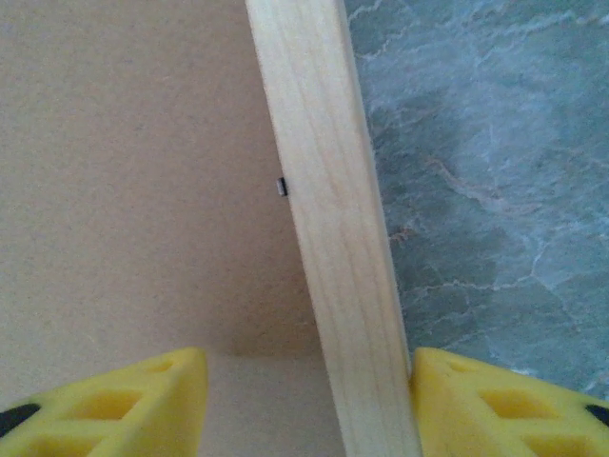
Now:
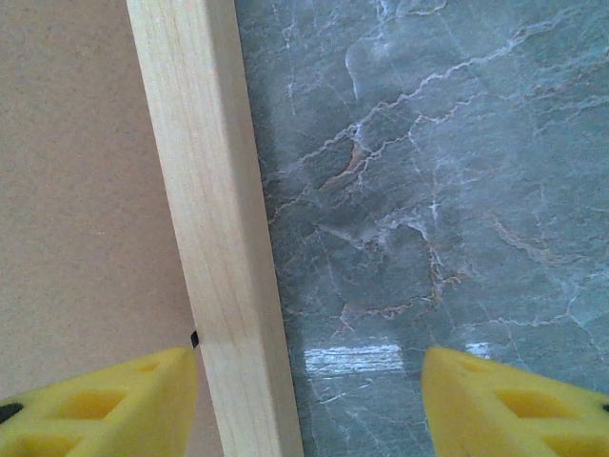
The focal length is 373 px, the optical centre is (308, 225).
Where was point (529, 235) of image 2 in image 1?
[480, 182]
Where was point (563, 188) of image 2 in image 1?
[515, 125]
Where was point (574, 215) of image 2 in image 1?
[530, 157]
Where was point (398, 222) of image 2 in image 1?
hidden
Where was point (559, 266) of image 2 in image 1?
[518, 217]
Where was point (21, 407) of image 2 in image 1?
on the gripper
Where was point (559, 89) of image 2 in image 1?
[500, 11]
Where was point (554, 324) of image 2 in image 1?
[518, 287]
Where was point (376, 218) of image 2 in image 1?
hidden
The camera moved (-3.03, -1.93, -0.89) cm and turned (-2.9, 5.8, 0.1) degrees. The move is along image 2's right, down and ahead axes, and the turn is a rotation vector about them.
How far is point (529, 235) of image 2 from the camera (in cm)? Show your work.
Same point in image 1: (480, 182)
Lens distortion: small
With the camera's turn undone = (480, 182) rotated by (2.9, -5.8, -0.1) degrees = (437, 165)
Shift in x = 437 − 529 = -92 px
Pixels from centre = 437 − 308 = 129 px
Depth = (focal length × move right − pixels from centre × move ahead) ÷ shift = (373 × (-3.03) − 129 × (-0.89)) ÷ (-92) = (-1130.19 − (-114.81)) ÷ (-92) = -1015.38 ÷ (-92) = 11.0 cm
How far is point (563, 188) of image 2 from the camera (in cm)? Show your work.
Same point in image 1: (515, 125)
Lens distortion: small
With the camera's turn undone = (515, 125) rotated by (2.9, -5.8, -0.1) degrees = (470, 110)
Shift in x = 470 − 563 = -93 px
Pixels from centre = 470 − 308 = 162 px
Depth = (focal length × move right − pixels from centre × move ahead) ÷ shift = (373 × (-3.03) − 162 × (-0.89)) ÷ (-93) = (-1130.19 − (-144.18)) ÷ (-93) = -986.01 ÷ (-93) = 10.6 cm
